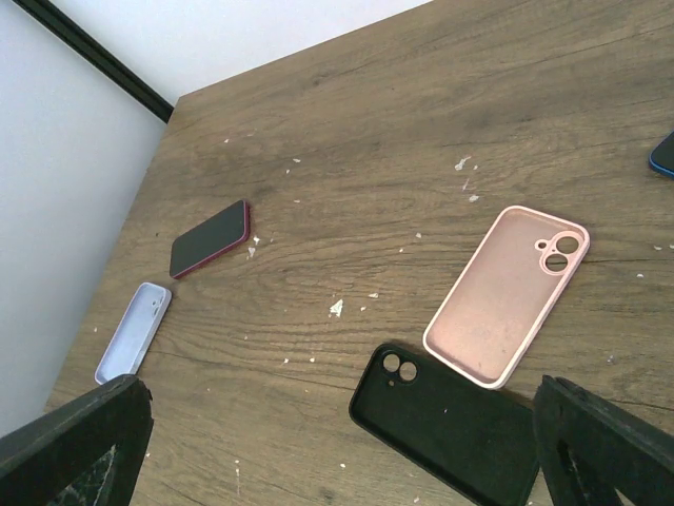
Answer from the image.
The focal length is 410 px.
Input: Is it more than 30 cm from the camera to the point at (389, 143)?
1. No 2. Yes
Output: 2
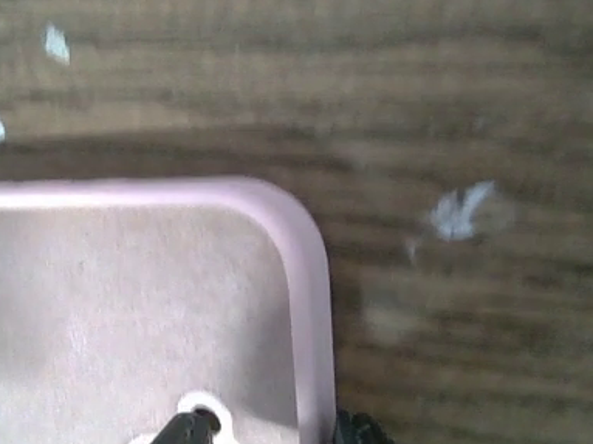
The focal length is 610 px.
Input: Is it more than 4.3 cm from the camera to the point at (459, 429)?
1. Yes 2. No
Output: 1
